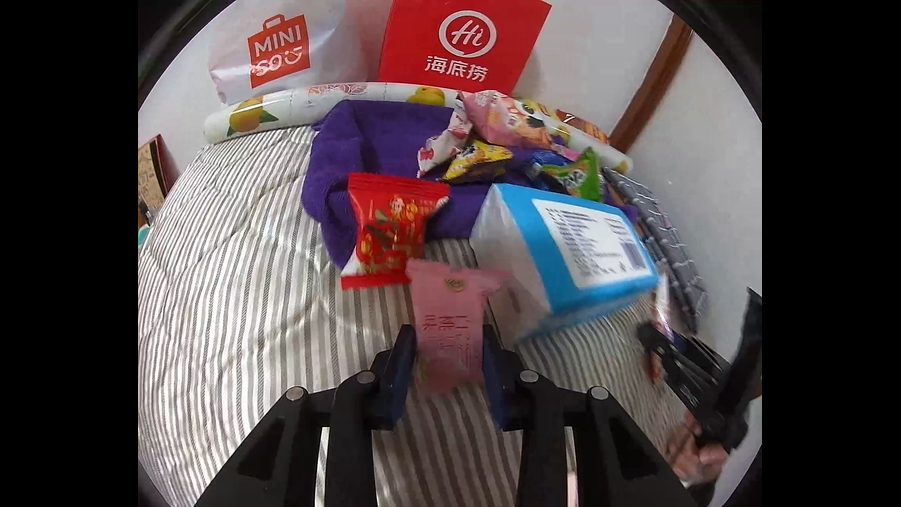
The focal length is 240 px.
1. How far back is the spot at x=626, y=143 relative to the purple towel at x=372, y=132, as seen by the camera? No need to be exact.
11 inches
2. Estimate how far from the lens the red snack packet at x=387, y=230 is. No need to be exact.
5 inches
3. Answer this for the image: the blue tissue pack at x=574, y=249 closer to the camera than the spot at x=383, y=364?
no
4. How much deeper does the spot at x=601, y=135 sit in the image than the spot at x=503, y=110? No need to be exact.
12 inches
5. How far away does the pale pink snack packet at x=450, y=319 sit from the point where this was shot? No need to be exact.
4 inches
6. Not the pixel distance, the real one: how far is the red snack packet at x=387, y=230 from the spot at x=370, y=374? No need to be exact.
3 inches
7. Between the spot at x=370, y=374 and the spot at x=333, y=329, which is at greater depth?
the spot at x=333, y=329
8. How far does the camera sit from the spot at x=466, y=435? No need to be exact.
4 inches
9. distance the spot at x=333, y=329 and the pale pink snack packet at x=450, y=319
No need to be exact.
3 inches
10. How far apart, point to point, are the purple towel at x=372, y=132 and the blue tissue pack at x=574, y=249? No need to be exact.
10 inches
